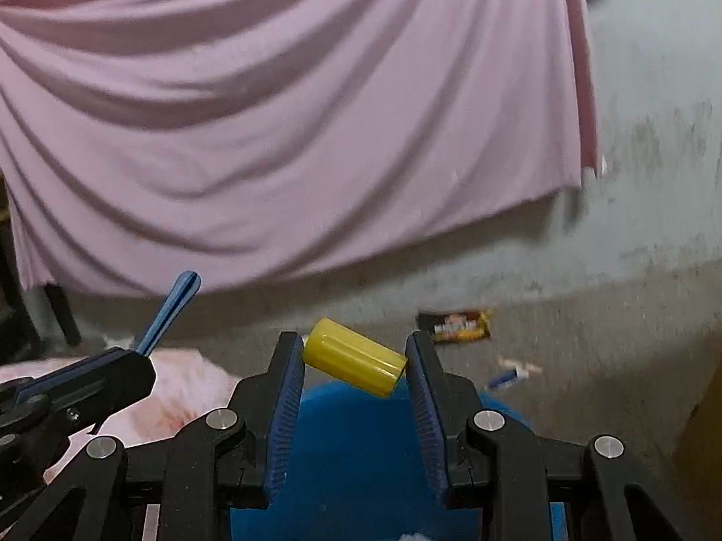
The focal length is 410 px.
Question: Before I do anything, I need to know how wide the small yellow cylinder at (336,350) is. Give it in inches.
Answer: About 0.6 in

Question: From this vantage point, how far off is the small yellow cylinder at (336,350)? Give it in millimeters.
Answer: About 117 mm

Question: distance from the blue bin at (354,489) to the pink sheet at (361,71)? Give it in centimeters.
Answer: About 88.0 cm

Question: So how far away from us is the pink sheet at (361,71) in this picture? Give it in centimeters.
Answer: About 93.5 cm

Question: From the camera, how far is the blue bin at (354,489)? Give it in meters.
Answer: About 0.377 m

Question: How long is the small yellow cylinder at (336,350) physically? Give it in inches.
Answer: About 1.2 in

